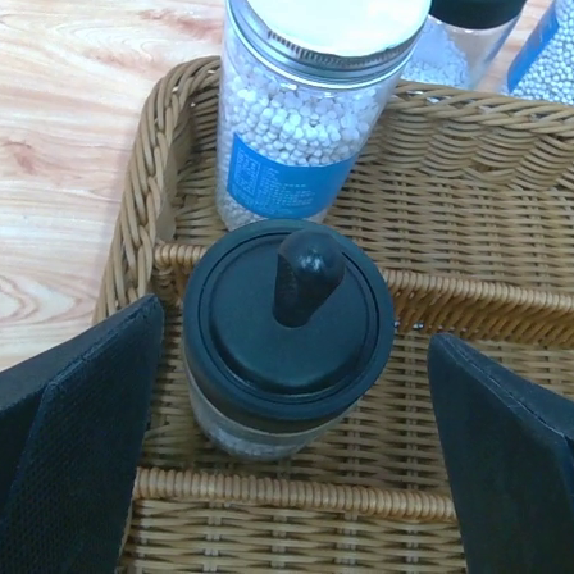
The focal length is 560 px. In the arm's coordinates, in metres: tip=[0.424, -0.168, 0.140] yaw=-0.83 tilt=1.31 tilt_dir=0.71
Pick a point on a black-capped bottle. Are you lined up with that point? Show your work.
Black-capped bottle: at (287, 331)
Going straight down, the gripper lands at: (292, 340)
Offset right in the picture ~ -0.002 m
Offset up in the picture ~ 0.004 m
Picture right, in the arm's axes = (cos(yaw), sin(yaw)) = (cos(-0.83), sin(-0.83)) = (0.675, -0.738)
Picture up, in the arm's axes = (-sin(yaw), cos(yaw)) = (0.738, 0.675)
Move = offset right * picture right + offset up * picture up = -0.002 * (0.675, -0.738) + 0.004 * (0.738, 0.675) = (0.002, 0.004) m
Goal = tip + move = (0.424, -0.168) + (0.002, 0.004) = (0.426, -0.164) m
Distance to move = sqrt(0.002**2 + 0.004**2) = 0.004 m
Lined up (within 0.02 m)? 0.004 < 0.02, so yes
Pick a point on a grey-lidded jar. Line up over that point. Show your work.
Grey-lidded jar: at (319, 74)
Going straight down, the gripper lands at: (292, 340)
Offset right in the picture ~ 0.003 m
Offset up in the picture ~ 0.067 m
Picture right, in the arm's axes = (cos(yaw), sin(yaw)) = (cos(-0.83), sin(-0.83)) = (0.675, -0.738)
Picture up, in the arm's axes = (-sin(yaw), cos(yaw)) = (0.738, 0.675)
Move = offset right * picture right + offset up * picture up = 0.003 * (0.675, -0.738) + 0.067 * (0.738, 0.675) = (0.051, 0.043) m
Goal = tip + move = (0.424, -0.168) + (0.051, 0.043) = (0.475, -0.125) m
Distance to move = sqrt(0.051**2 + 0.043**2) = 0.067 m
Lined up already (within 0.02 m)? 0.067 >= 0.02, so no
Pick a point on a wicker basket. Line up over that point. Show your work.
Wicker basket: at (537, 215)
Going straight down, the gripper lands at: (292, 340)
Offset right in the picture ~ 0.150 m
Offset up in the picture ~ 0.118 m
Picture right, in the arm's axes = (cos(yaw), sin(yaw)) = (cos(-0.83), sin(-0.83)) = (0.675, -0.738)
Picture up, in the arm's axes = (-sin(yaw), cos(yaw)) = (0.738, 0.675)
Move = offset right * picture right + offset up * picture up = 0.150 * (0.675, -0.738) + 0.118 * (0.738, 0.675) = (0.188, -0.031) m
Goal = tip + move = (0.424, -0.168) + (0.188, -0.031) = (0.612, -0.199) m
Distance to move = sqrt(0.188**2 + (-0.031)**2) = 0.191 m
Lined up already (within 0.02 m)? 0.191 >= 0.02, so no
